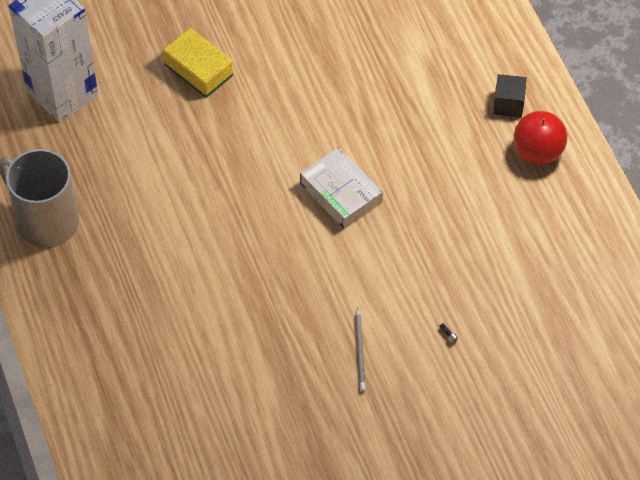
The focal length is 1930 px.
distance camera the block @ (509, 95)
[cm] 269
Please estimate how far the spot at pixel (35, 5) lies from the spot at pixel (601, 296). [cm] 85
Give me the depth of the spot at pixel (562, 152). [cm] 265
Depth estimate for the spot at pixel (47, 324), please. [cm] 254
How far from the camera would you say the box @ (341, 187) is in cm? 263
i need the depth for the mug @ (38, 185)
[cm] 262
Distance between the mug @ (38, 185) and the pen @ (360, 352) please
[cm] 50
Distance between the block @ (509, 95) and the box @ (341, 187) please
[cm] 28
